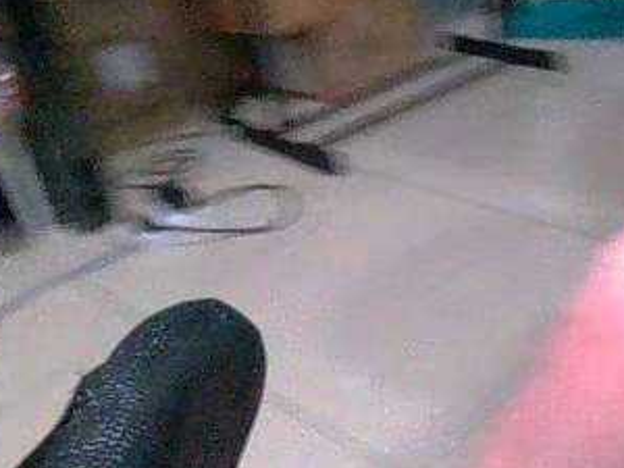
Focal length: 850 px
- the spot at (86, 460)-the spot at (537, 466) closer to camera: The spot at (86, 460).
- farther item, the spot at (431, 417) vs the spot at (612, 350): The spot at (431, 417).
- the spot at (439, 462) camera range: 96.6 cm.
